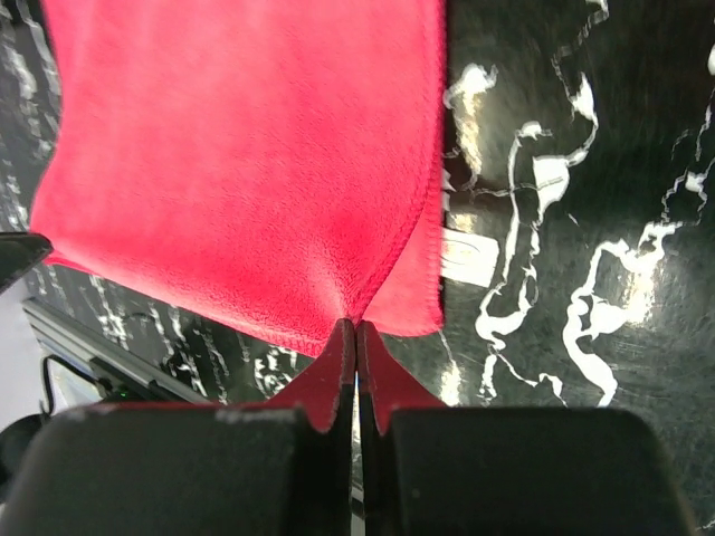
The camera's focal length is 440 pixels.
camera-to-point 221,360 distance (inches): 14.9
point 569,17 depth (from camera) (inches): 5.7
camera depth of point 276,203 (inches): 9.1
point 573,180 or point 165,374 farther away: point 165,374
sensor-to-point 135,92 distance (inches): 10.8
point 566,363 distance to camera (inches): 7.8
